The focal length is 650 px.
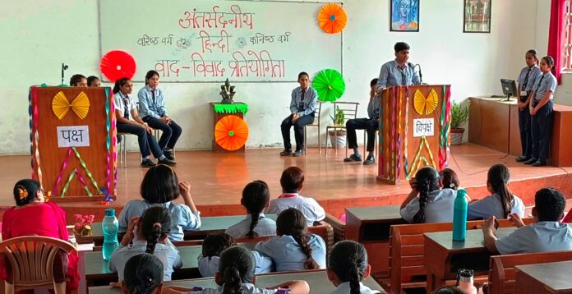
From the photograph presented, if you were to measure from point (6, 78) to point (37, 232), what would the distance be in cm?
536

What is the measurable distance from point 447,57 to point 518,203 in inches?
241

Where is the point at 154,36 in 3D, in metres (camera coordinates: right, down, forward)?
(-1.75, -1.48, 8.62)

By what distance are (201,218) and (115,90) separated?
144 inches

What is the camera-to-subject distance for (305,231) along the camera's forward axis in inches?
118

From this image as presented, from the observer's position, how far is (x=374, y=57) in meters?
9.52

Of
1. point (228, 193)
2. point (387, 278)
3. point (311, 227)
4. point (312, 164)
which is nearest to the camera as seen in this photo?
point (311, 227)

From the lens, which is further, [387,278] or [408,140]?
[408,140]

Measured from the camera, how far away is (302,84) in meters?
8.46

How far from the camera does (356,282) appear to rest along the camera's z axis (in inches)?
90.1

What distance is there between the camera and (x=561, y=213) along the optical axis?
310cm

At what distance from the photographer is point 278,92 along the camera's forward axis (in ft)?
30.4

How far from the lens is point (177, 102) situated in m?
8.89

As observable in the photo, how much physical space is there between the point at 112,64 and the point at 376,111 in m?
3.51

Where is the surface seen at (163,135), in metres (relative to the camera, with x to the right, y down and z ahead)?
(-1.45, -0.13, 7.67)

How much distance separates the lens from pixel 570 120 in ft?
24.9

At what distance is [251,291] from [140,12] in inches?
274

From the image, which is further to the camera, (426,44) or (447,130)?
(426,44)

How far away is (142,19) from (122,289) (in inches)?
262

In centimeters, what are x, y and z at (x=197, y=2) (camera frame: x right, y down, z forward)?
(-119, -195, 873)

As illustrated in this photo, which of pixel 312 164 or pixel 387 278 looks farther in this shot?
pixel 312 164

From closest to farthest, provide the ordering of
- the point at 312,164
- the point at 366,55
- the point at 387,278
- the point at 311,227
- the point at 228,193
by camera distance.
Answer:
the point at 311,227 < the point at 387,278 < the point at 228,193 < the point at 312,164 < the point at 366,55

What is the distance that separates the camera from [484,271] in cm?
348
